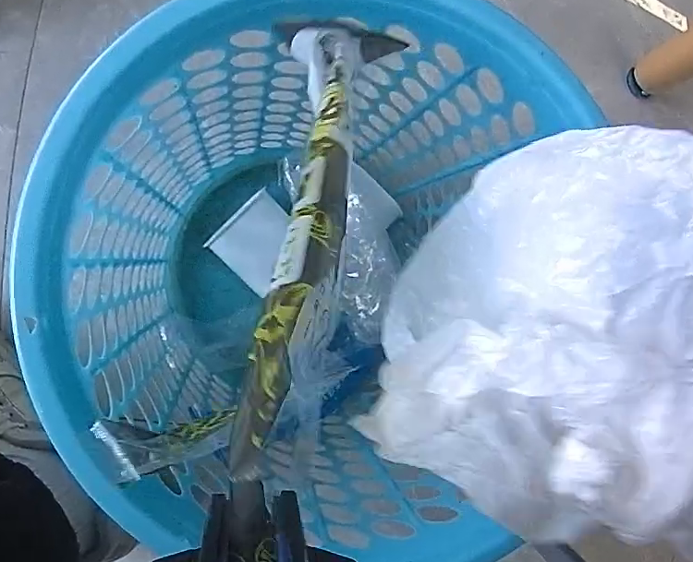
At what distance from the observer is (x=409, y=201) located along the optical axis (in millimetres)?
422

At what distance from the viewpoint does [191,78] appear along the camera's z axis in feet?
0.759

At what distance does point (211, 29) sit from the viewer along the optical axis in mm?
203

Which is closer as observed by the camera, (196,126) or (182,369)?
(196,126)

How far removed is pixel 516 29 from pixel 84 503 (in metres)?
0.365

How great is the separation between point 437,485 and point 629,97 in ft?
1.541

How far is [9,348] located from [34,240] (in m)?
0.267

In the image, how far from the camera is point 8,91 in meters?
0.394

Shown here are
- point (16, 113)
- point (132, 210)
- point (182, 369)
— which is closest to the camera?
point (132, 210)

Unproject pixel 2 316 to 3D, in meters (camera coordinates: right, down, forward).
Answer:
(-0.278, 0.021, 0.401)

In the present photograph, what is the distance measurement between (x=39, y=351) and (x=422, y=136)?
0.246 m

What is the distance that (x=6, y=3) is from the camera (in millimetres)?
388

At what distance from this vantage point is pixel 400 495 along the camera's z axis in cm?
27.9

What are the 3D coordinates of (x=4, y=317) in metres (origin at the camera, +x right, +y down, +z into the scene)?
(-0.276, 0.022, 0.402)

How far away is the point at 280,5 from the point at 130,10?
0.921 ft

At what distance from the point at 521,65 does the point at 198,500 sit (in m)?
0.234

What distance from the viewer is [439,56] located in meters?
0.250

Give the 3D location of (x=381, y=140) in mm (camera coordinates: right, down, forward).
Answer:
(25, -93, 368)

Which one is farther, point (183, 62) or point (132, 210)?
point (132, 210)

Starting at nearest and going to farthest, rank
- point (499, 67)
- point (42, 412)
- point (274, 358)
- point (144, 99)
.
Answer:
point (274, 358), point (42, 412), point (144, 99), point (499, 67)

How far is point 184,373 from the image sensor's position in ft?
1.154

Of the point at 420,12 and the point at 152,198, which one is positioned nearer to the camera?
the point at 420,12

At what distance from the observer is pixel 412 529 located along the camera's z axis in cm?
25.0
